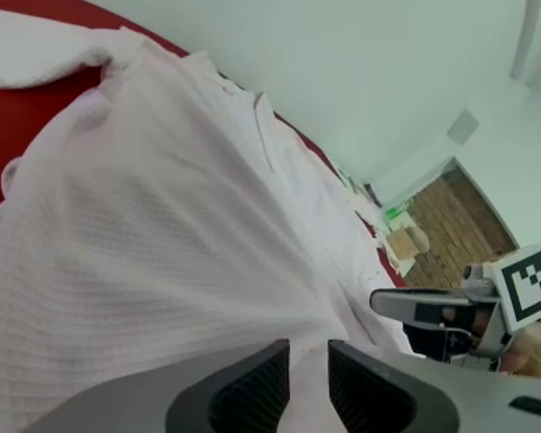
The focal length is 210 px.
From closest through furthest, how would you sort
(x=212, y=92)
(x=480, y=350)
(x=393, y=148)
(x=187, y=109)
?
(x=480, y=350) < (x=187, y=109) < (x=212, y=92) < (x=393, y=148)

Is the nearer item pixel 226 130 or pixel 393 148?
pixel 226 130

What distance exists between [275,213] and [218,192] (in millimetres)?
68

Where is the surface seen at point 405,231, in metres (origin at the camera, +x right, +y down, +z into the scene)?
(0.521, 0.052, 0.714)

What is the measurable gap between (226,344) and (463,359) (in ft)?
0.734

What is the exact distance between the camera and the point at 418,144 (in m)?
1.141

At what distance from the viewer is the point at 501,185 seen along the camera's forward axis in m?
0.886

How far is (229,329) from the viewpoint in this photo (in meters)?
0.120

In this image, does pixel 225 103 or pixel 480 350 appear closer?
pixel 480 350

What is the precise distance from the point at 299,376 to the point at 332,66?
0.773 meters

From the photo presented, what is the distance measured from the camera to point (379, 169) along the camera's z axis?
124.8 cm

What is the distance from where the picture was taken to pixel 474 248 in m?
1.047

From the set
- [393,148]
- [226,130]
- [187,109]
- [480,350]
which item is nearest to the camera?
[480,350]

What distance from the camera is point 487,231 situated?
3.290 ft

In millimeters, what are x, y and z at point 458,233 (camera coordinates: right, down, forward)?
(1326, 91, 1144)

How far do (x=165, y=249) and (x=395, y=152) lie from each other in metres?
1.373

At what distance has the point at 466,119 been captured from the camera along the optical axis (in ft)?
3.100

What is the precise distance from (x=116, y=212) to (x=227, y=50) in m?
0.548

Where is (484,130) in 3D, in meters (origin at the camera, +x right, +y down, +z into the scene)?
(1.402, -0.644, 0.948)

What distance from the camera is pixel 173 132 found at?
0.196 metres

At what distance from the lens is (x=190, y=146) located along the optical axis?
0.205m

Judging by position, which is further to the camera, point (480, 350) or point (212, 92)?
point (212, 92)

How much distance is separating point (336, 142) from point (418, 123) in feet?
1.801
